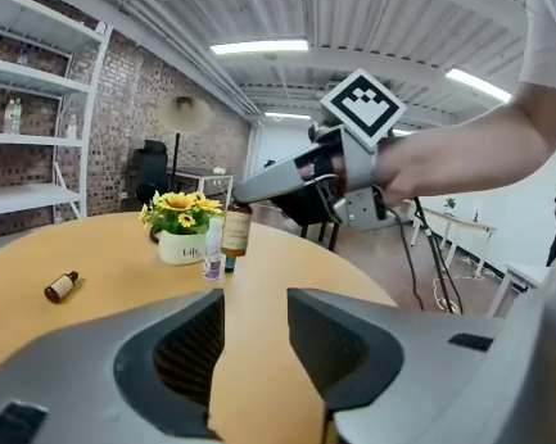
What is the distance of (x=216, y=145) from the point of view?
413.3 cm

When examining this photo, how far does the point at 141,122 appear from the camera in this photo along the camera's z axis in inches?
77.73

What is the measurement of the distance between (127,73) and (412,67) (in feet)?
12.965

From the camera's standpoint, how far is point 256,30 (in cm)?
194.2

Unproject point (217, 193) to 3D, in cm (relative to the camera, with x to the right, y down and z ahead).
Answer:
(-152.7, -71.8, 472.0)

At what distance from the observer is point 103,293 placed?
0.275 m

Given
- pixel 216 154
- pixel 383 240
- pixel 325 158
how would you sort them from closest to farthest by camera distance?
1. pixel 325 158
2. pixel 383 240
3. pixel 216 154

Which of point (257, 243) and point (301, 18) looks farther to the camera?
point (301, 18)

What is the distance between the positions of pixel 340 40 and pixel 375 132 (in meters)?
3.179

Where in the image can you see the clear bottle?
[212,253]

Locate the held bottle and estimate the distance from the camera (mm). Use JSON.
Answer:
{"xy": [236, 232], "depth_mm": 186}

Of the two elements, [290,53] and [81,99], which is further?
[290,53]

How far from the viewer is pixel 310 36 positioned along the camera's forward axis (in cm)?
202.3

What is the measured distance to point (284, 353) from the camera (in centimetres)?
28.6

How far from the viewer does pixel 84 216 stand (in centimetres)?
110.7

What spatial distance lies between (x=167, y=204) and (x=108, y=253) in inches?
8.18

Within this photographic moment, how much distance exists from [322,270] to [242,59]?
3.440 m

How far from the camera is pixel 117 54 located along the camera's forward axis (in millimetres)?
1230

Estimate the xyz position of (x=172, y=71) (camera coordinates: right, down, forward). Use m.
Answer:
(-1.582, -2.298, 2.148)
